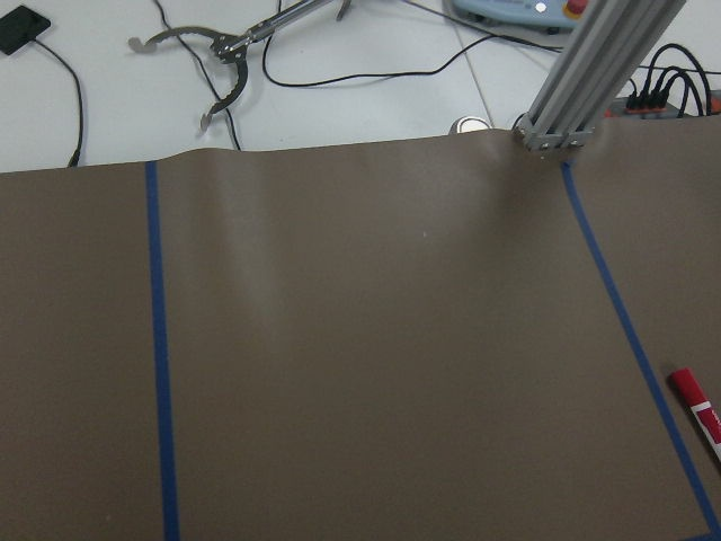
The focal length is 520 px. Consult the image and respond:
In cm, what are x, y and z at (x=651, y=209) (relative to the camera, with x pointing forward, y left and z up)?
(53.2, -29.6, 6.5)

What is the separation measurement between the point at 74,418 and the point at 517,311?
1.208 feet

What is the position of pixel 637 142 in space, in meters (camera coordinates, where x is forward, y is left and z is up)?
(0.573, -0.303, 0.143)

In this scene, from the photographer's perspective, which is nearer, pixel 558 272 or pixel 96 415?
pixel 96 415

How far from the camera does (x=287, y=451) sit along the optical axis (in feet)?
1.29

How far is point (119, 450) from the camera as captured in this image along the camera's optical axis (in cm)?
38.2

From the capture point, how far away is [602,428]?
42.3 cm

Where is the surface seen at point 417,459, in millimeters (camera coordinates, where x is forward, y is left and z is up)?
(399, -43, -142)

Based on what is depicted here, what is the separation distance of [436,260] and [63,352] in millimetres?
320

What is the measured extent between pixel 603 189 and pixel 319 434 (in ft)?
1.23

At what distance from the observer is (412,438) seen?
40.5 centimetres

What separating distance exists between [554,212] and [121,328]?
16.19 inches

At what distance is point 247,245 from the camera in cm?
47.1

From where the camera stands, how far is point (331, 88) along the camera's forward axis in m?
0.72

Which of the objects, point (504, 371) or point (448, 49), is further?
point (448, 49)

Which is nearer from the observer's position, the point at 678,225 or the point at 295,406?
the point at 295,406

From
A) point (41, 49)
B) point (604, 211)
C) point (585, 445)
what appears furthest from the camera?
point (41, 49)

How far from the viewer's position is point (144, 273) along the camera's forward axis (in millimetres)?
449

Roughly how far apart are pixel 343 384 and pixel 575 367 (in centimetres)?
19.8

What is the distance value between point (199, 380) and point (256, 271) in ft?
0.34

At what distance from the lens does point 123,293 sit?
0.44 m

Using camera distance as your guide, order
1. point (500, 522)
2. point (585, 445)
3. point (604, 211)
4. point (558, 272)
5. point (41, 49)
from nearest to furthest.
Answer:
point (500, 522), point (585, 445), point (558, 272), point (604, 211), point (41, 49)

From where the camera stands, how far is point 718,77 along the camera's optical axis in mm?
803
